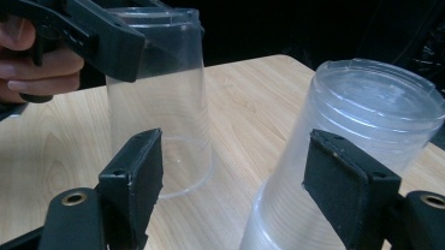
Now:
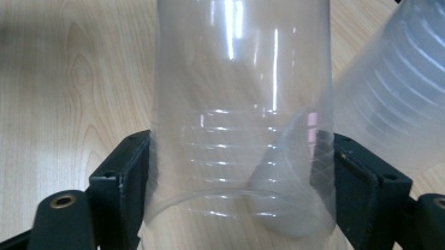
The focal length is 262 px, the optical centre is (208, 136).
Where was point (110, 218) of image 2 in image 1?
on the gripper
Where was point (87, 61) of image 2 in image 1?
[63, 167]
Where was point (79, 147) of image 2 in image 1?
out of view
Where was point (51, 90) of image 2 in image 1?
[25, 201]
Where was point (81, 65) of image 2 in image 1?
[57, 172]
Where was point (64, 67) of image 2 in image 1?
[40, 176]
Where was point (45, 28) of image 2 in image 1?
[22, 142]
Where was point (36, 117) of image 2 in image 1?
[7, 232]
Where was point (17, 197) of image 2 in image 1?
out of view
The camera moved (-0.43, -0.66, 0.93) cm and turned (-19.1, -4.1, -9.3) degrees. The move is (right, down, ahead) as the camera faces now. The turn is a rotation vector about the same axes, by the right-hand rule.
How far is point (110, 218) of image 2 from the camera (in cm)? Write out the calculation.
In image 1: it moves with the camera, so can't triangulate
Depth ≈ 7.0 cm
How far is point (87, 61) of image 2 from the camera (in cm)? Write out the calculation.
In image 1: (63, 167)
Lens distortion: small
With the camera's turn undone = (63, 167) rotated by (19.1, 4.1, 9.3) degrees = (87, 57)
Shift in y = 57 - 61 = -4 px, too small to triangulate
Depth ≈ 28.8 cm
